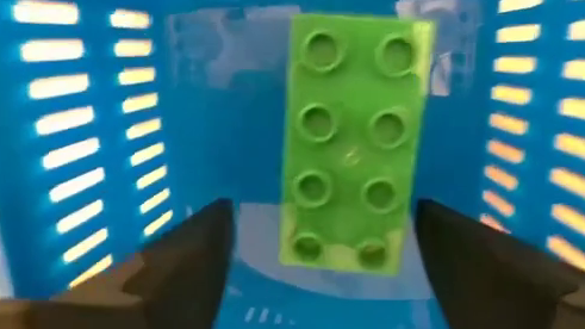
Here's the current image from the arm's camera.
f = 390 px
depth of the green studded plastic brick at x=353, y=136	3.6 inches
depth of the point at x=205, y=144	6.3 inches
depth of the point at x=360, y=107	3.6 inches
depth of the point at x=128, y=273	2.5 inches
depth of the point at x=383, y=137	3.6 inches
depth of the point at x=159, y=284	2.4 inches
